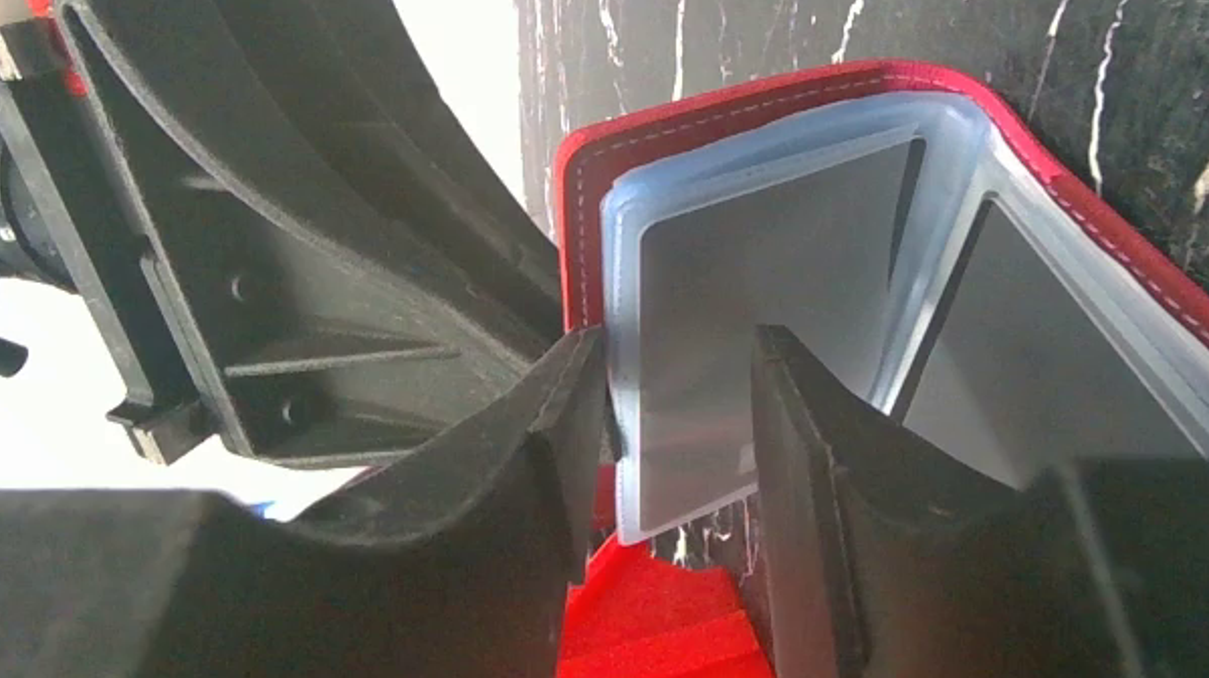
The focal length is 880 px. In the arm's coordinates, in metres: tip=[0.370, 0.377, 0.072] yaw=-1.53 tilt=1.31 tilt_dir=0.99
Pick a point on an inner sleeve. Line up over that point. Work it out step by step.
Inner sleeve: at (741, 239)
Where the gripper would land: (922, 305)
Error right in the picture ≈ 0.005 m, ignoring height (the point only appears left of the landing spot because of the viewpoint)
Error up in the picture ≈ 0.018 m
Picture right, in the arm's axes = (cos(yaw), sin(yaw)) = (cos(-1.53), sin(-1.53)) = (0.041, -0.999)
Picture up, in the arm's axes = (-sin(yaw), cos(yaw)) = (0.999, 0.041)
Move = error right × picture right + error up × picture up = 0.005 × (0.041, -0.999) + 0.018 × (0.999, 0.041) = (0.018, -0.004) m
Target = tip + move = (0.370, 0.377) + (0.018, -0.004) = (0.388, 0.373) m
Length of the move = √(0.018² + (-0.004)²) = 0.018 m
Lined up before moving (within 0.02 m)? 0.018 < 0.02, so yes
